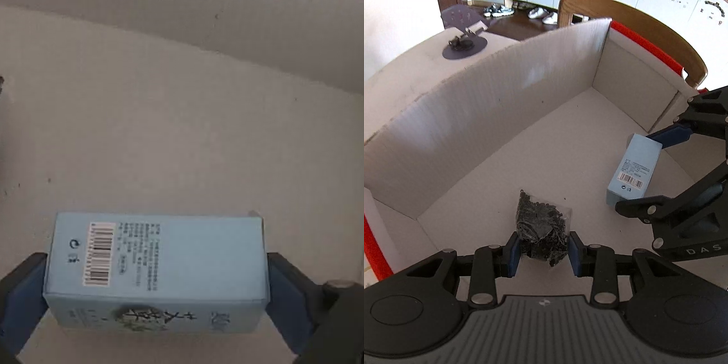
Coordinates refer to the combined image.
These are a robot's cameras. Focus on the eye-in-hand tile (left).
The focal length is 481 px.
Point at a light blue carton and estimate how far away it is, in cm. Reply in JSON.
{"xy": [160, 267], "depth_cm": 13.3}
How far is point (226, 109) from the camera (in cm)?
22.5
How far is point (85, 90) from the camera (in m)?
0.226
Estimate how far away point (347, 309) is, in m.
0.082
